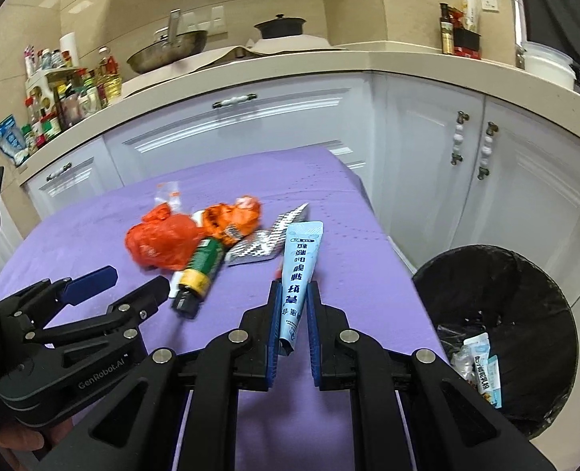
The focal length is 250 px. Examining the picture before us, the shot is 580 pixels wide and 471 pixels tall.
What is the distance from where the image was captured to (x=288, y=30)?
2.123 feet

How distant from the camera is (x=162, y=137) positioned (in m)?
0.567

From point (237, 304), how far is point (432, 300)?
26.4 cm

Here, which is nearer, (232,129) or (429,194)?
(429,194)

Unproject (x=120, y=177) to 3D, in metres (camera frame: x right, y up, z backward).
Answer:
(-0.502, 0.167, -0.590)

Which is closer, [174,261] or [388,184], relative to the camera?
[174,261]

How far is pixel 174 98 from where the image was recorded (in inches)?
19.62

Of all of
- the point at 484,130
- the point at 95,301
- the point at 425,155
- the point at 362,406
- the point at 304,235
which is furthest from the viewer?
the point at 425,155

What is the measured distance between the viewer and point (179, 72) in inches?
20.54

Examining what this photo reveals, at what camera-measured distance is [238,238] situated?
20.8 centimetres

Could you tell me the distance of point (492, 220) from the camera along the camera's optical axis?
1.230 ft

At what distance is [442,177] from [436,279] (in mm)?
333

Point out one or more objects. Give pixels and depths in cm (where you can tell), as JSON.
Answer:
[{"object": "table", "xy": [355, 273], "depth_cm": 18.5}, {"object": "blue sachet", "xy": [299, 273], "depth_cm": 12.8}, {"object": "bin", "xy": [534, 290]}]

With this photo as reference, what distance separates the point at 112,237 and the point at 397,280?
0.343 metres

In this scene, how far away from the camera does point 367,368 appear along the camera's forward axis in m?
0.062

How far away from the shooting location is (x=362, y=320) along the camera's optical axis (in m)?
0.153

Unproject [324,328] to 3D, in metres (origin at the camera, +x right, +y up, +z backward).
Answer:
(0.012, -0.034, -0.086)

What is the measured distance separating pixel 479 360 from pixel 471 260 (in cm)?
14.8
